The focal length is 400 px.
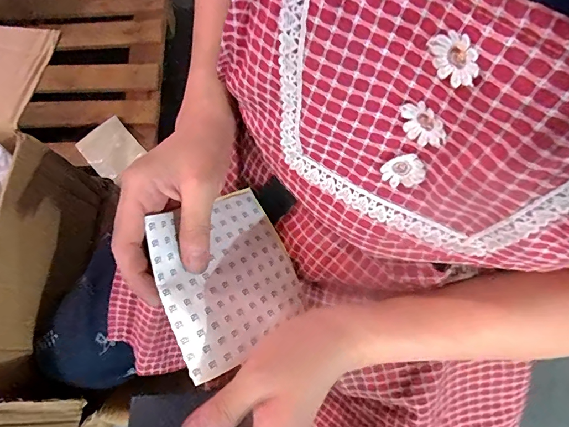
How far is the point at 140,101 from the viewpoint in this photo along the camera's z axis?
106.7 cm

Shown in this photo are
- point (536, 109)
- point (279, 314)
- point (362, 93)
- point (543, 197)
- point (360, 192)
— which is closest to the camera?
point (536, 109)

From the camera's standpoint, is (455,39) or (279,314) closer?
(455,39)

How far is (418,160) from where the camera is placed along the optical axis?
24.5 centimetres

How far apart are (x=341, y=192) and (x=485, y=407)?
0.919ft

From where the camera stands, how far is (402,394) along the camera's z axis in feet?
1.20

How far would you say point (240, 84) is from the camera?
0.28 meters

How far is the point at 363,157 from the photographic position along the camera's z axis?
25.1 centimetres

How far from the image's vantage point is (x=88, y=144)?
980 mm

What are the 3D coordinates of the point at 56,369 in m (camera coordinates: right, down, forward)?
(-0.303, 0.208, 0.517)

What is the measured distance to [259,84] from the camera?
0.26 meters

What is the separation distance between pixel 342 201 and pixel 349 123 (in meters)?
0.06

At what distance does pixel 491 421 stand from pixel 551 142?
32.2cm

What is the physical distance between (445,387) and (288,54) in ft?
1.05

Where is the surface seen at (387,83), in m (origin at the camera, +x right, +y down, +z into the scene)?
(0.058, -0.074, 0.228)

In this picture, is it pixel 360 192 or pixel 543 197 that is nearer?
pixel 543 197

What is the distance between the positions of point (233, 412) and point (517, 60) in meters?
0.25

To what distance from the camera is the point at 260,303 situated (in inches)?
12.60

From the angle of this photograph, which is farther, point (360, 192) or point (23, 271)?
point (23, 271)

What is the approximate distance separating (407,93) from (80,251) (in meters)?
0.55

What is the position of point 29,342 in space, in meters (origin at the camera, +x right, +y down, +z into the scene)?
(-0.328, 0.166, 0.497)

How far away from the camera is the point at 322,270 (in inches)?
13.11

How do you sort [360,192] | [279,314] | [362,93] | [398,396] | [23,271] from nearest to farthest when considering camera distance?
[362,93]
[360,192]
[279,314]
[398,396]
[23,271]
